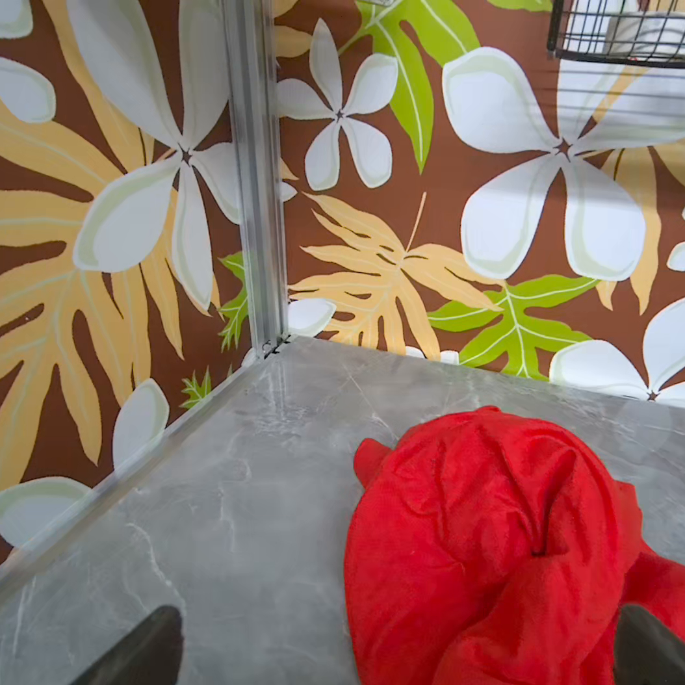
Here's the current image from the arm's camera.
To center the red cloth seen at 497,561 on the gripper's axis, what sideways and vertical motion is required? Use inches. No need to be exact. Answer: Right: 2 in; down: 3 in.
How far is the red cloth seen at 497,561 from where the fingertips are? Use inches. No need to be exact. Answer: Roughly 5 in.
